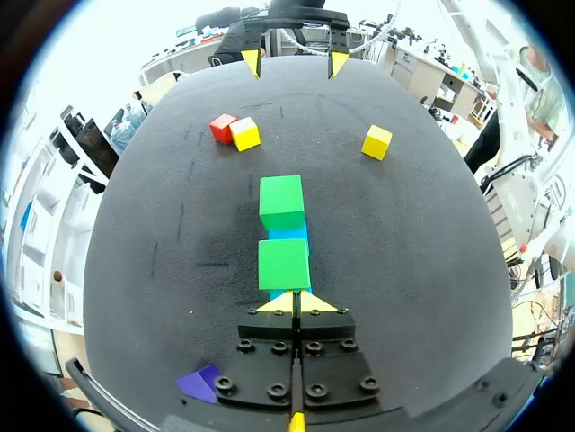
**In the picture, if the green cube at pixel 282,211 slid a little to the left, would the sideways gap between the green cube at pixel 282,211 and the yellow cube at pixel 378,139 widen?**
yes

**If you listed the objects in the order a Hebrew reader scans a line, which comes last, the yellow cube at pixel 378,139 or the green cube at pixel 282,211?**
the green cube

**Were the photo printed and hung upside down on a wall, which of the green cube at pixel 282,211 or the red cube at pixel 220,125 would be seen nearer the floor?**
the red cube

